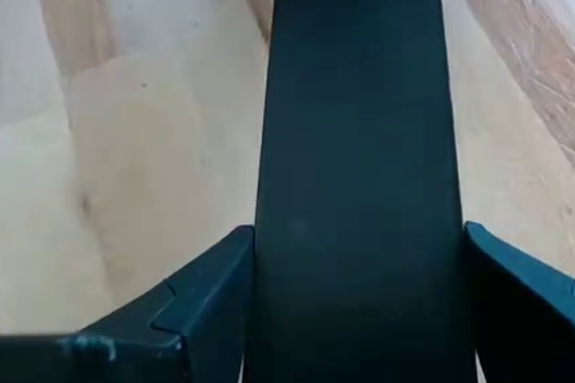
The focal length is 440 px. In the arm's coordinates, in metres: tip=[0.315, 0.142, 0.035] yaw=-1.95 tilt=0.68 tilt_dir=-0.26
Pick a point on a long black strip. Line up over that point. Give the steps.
Long black strip: pixel (359, 335)
Going straight down, the gripper lands at: (357, 247)
Gap right in the picture ≈ -0.001 m
Gap up in the picture ≈ -0.020 m
Picture right, in the arm's axes = (cos(yaw), sin(yaw)) = (cos(-1.95), sin(-1.95)) = (-0.370, -0.929)
Picture up, in the arm's axes = (-sin(yaw), cos(yaw)) = (0.929, -0.370)
Move = gap right × picture right + gap up × picture up = -0.001 × (-0.370, -0.929) + (-0.020) × (0.929, -0.370) = (-0.018, 0.008) m
Target = tip + move = (0.315, 0.142) + (-0.018, 0.008) = (0.297, 0.150) m
Length of the move = √((-0.018)² + 0.008²) = 0.01970 m
Lined up before the move (within 0.02 m)? 0.01970 < 0.02, so yes
